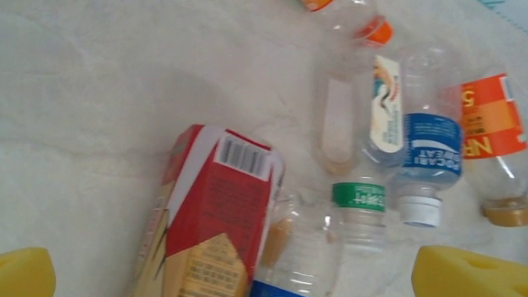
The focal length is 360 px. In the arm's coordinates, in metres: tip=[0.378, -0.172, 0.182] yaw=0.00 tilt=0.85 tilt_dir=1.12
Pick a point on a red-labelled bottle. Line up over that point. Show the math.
Red-labelled bottle: at (491, 122)
Spot straight below the gripper: (121, 251)
Gap right in the picture ≈ 0.322 m
Gap up in the picture ≈ 0.110 m
Picture right, in the arm's axes = (cos(yaw), sin(yaw)) = (cos(0.00), sin(0.00)) = (1.000, 0.000)
Picture up, in the arm's axes = (-sin(yaw), cos(yaw)) = (0.000, 1.000)
Move = gap right * picture right + gap up * picture up = 0.322 * (1.000, 0.000) + 0.110 * (0.000, 1.000) = (0.322, 0.110) m
Target = tip + move = (0.378, -0.172) + (0.322, 0.110) = (0.700, -0.062) m
Distance to move = sqrt(0.322^2 + 0.110^2) = 0.340 m
Lined up already (within 0.02 m)? 0.340 >= 0.02, so no
